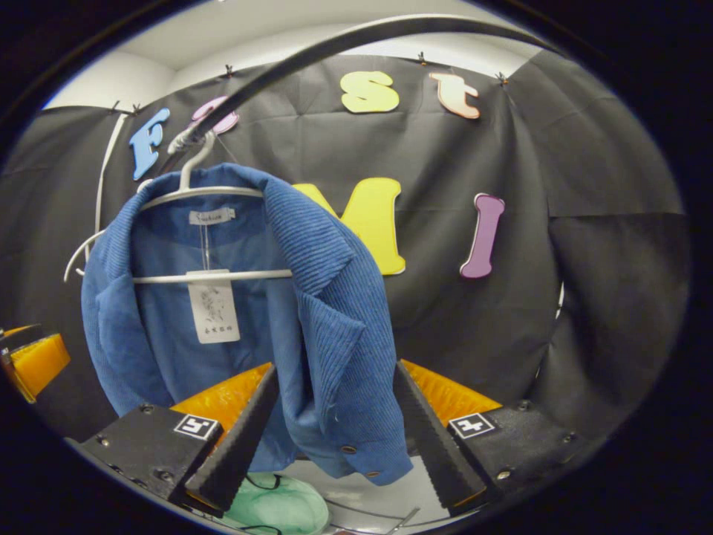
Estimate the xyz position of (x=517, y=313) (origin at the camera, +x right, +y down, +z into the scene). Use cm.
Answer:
(25.2, 7.8, 30.2)

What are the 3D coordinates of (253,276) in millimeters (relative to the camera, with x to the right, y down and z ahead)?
(-40, 4, 86)

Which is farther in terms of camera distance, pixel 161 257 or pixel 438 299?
pixel 438 299

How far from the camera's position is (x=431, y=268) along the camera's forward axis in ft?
0.941

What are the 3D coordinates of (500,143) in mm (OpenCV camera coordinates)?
(238, -226, 280)

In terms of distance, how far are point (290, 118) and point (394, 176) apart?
174 mm

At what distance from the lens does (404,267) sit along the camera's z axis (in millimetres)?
283

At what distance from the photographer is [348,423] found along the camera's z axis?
83 mm

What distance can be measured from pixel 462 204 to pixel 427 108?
182 millimetres

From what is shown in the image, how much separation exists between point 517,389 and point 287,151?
0.593m

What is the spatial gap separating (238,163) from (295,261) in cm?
28.0

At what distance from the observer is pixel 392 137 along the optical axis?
0.272 metres

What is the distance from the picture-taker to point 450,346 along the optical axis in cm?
31.8

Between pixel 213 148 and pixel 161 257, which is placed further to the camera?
pixel 213 148

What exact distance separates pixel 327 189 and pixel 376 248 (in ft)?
0.323

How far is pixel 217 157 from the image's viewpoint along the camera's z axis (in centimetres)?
25.5

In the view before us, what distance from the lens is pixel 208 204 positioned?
0.265ft

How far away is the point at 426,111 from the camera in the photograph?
0.272 metres

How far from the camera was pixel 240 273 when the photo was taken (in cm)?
8.7

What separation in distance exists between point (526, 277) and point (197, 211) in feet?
1.280

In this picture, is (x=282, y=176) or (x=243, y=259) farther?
(x=282, y=176)
